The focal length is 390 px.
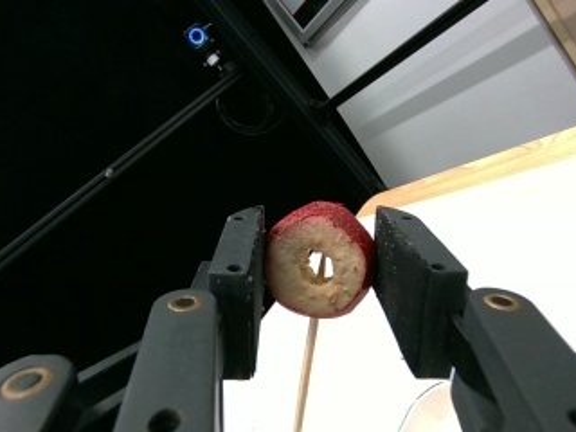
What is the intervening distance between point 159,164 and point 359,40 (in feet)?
3.239

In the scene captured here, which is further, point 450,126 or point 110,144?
point 450,126

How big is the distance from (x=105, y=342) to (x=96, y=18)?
3.627 ft

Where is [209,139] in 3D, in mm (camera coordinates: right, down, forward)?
(-311, -304, 1554)

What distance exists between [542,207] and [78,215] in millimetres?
1285

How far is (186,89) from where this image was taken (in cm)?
152.4

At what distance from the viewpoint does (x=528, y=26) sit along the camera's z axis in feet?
4.264

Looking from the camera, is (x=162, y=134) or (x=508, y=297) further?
(x=162, y=134)

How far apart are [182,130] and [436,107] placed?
3.449 feet

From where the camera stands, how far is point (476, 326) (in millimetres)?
65

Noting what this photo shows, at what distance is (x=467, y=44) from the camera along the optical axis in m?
1.444

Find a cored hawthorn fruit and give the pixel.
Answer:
(321,260)

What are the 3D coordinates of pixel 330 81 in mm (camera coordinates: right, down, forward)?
(203, -643, 1872)

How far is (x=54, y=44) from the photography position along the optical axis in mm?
1273

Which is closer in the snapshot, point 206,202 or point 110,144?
point 110,144

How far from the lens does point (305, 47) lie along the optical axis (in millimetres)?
1855

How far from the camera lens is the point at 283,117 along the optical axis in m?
1.701

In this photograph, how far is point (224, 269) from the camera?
76 millimetres
